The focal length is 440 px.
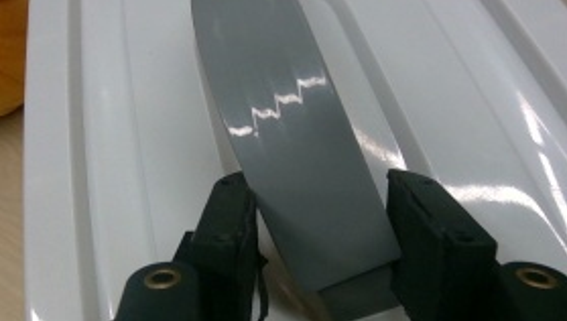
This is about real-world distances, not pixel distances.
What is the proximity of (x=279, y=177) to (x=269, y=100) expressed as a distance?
0.057 feet

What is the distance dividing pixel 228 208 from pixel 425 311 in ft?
0.136

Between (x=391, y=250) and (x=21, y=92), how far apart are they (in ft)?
0.893

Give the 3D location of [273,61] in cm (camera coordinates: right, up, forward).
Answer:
(-0.2, 2.2, 10.2)

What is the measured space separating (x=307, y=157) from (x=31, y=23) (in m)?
0.200

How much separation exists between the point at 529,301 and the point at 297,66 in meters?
0.065

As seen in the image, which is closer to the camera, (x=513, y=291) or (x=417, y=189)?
(x=513, y=291)

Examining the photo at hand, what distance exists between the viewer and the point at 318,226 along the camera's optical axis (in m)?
0.093

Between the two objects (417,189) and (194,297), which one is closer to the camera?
(194,297)

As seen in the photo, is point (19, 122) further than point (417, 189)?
Yes

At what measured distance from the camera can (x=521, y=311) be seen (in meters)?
0.059

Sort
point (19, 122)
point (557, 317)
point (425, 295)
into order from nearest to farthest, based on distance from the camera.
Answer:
point (557, 317) → point (425, 295) → point (19, 122)

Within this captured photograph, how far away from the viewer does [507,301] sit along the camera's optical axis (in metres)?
0.064

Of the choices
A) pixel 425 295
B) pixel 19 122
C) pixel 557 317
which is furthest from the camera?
pixel 19 122

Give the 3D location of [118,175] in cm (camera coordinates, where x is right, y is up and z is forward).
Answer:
(-7.1, -0.7, 19.0)

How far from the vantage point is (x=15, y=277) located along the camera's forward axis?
0.854 feet

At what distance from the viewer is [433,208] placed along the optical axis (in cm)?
8.4

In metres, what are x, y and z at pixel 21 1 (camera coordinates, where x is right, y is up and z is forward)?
(-0.142, 0.086, 0.241)

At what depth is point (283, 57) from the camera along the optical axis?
10.1cm

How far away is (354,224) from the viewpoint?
0.302 ft

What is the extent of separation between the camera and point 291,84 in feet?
0.323

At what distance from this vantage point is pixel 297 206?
94 millimetres

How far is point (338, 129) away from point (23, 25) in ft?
0.753
